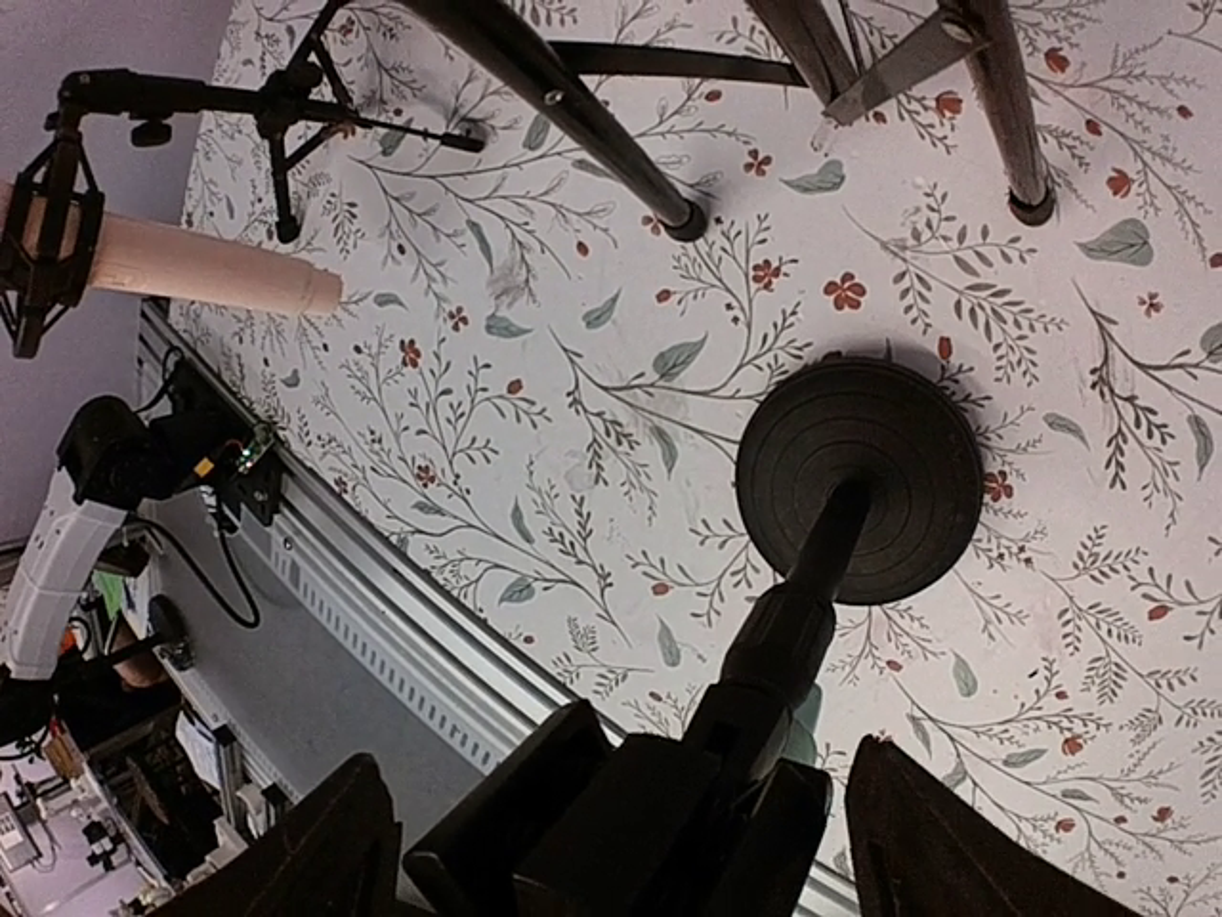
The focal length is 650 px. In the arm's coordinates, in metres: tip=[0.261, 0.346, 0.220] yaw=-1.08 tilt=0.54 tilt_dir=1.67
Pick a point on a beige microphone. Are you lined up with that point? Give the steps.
Beige microphone: pixel (146, 258)
Going straight down, the gripper lands at: (622, 787)
Offset right in the image ≈ -0.257 m
Offset up in the image ≈ 0.108 m
Image right, in the arm's axes = (cos(yaw), sin(yaw)) = (cos(-1.08), sin(-1.08)) = (0.471, -0.882)
Image up, in the arm's axes = (-sin(yaw), cos(yaw)) = (0.882, 0.471)
Move = offset right * image right + offset up * image up = -0.257 * (0.471, -0.882) + 0.108 * (0.882, 0.471) = (-0.026, 0.278) m
New position = tip + move = (0.261, 0.346) + (-0.026, 0.278) = (0.235, 0.624) m
Distance to move = sqrt((-0.026)^2 + 0.278^2) = 0.279 m
Lined up (within 0.02 m)? 0.279 >= 0.02, so no
